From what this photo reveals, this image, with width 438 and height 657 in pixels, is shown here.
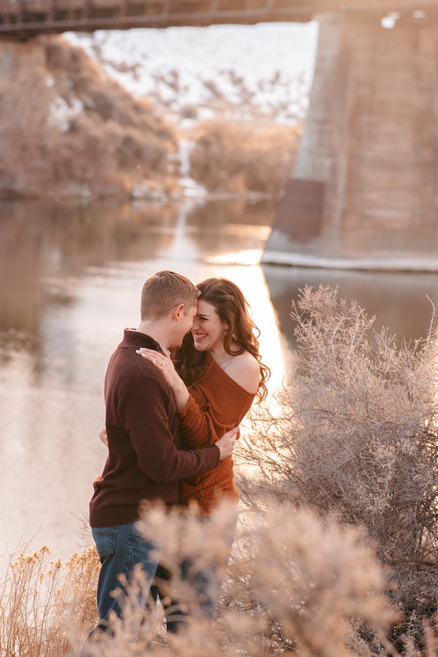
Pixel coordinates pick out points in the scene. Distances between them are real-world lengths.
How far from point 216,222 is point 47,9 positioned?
13.2 metres

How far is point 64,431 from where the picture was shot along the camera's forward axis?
32.3 ft

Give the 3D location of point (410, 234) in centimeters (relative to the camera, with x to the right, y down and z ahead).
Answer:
(526, -259, 2548)

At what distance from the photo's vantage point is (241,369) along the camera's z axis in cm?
379

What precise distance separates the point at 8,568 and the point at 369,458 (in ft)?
6.99

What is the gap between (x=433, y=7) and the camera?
22463mm

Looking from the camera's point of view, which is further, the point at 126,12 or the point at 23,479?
the point at 126,12

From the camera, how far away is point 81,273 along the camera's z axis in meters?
22.4

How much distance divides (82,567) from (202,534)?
2.29 meters

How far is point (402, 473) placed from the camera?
14.9 feet

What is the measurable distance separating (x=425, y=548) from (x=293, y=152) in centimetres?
6402

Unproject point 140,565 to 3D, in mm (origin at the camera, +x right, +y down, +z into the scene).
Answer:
(-243, 733, 2887)

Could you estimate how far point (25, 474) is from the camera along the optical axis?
843 centimetres

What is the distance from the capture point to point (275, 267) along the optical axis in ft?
81.7

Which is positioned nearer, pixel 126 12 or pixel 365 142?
pixel 365 142

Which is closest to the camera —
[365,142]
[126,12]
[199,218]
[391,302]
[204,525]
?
[204,525]

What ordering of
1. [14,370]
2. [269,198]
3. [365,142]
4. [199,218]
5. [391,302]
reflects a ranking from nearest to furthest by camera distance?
[14,370] → [391,302] → [365,142] → [199,218] → [269,198]

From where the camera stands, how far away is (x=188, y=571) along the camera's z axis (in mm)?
3448

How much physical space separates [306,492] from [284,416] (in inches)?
19.3

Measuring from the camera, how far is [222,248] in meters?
28.8

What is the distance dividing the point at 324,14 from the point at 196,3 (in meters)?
8.22

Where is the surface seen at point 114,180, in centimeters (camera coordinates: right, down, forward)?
(-598, -846, 5357)

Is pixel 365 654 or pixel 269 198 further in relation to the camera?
pixel 269 198
